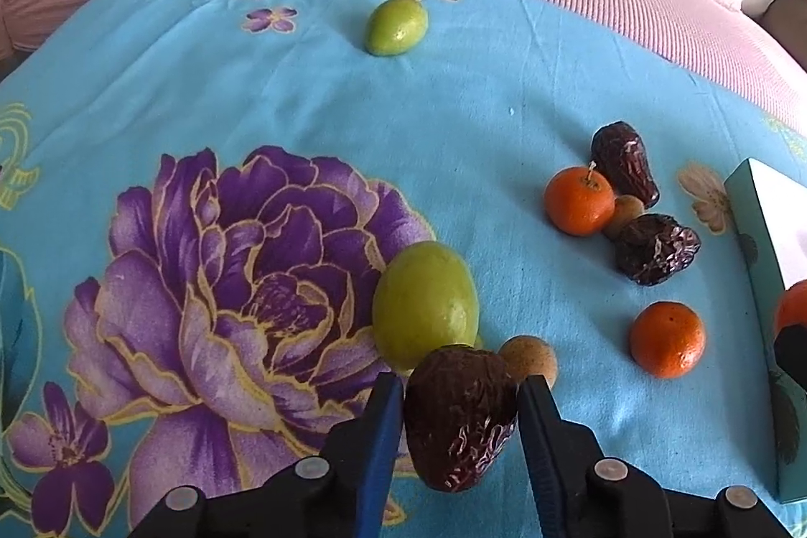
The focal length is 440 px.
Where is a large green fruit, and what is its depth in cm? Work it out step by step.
Pixel: (426, 306)
Endpoints: (372, 323), (473, 281)
Size in pixels = sqrt((473 - 372)^2 + (323 - 281)^2) = 109 px
Real size ≈ 3.9 cm
Depth = focal length * real size / size in pixels = 440 * 3.9 / 109 = 15.7 cm
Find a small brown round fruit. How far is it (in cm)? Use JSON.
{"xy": [629, 208], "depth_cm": 21.9}
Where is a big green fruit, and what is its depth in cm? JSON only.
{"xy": [398, 24], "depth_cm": 25.1}
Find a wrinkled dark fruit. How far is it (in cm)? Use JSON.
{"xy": [462, 390], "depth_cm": 11.7}
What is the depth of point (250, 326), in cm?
15.2
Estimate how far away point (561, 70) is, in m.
0.30
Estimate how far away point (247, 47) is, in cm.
23.4
